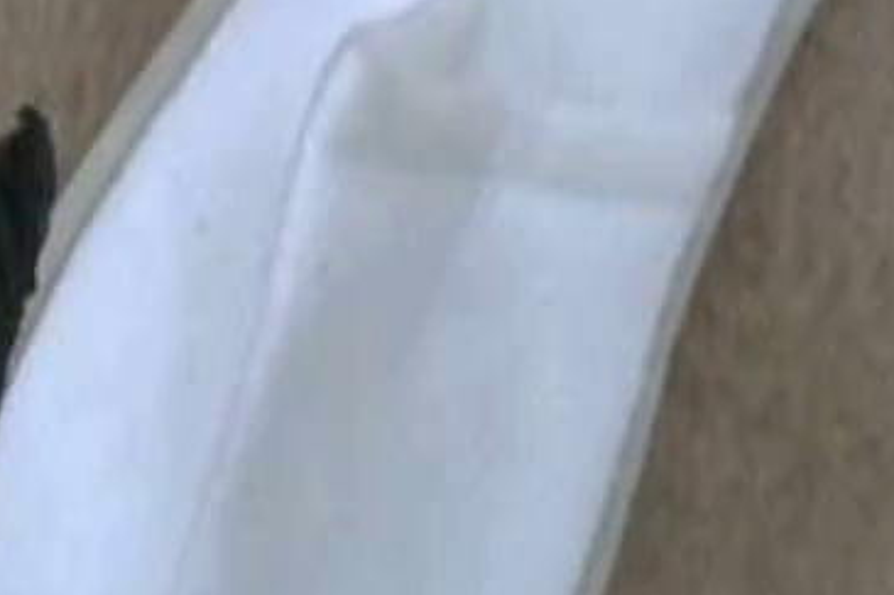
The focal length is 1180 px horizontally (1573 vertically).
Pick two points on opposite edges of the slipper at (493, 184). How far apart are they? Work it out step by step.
Physical size ≈ 10.8 cm
Opposite edges: (163, 49), (696, 267)
Size in the image = √((696 − 163)² + (267 − 49)²) = 576 px
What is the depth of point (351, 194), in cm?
20.4
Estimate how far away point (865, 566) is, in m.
0.244
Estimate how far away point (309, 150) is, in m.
0.203
